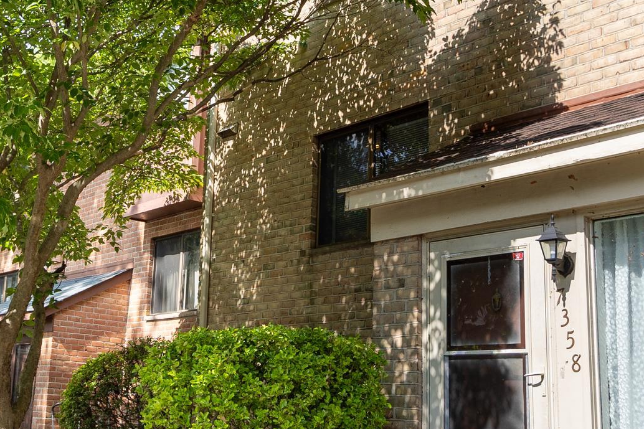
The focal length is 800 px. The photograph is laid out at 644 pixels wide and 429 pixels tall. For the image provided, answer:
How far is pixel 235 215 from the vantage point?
10204 millimetres

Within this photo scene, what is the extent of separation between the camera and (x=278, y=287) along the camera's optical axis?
9.30 m

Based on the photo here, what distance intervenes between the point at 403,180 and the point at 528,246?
3.67ft

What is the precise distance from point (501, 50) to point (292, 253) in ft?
10.3

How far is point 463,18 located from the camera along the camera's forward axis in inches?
330

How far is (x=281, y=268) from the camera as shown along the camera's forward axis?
367 inches

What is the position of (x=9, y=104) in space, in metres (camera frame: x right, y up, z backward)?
(-2.57, 0.91, -6.36)

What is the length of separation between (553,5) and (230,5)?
310 centimetres

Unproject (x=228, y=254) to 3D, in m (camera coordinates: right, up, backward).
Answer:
(-1.20, -0.51, -10.13)

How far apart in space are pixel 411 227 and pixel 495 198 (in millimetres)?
818

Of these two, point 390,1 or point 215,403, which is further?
point 390,1

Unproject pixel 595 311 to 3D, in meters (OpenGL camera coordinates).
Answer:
(1.92, -0.69, -5.95)

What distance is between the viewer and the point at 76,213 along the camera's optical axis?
922 cm

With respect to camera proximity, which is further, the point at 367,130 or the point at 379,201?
the point at 367,130

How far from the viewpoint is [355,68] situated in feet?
30.6

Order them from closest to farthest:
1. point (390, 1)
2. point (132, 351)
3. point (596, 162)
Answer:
1. point (596, 162)
2. point (390, 1)
3. point (132, 351)

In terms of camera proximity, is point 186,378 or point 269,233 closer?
point 186,378

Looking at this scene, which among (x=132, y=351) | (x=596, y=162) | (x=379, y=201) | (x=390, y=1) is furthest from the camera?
(x=132, y=351)

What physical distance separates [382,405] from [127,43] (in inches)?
188

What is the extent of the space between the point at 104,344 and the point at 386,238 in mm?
7628

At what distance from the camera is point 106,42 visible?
855cm

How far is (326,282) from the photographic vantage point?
876 cm

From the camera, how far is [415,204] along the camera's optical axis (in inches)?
278
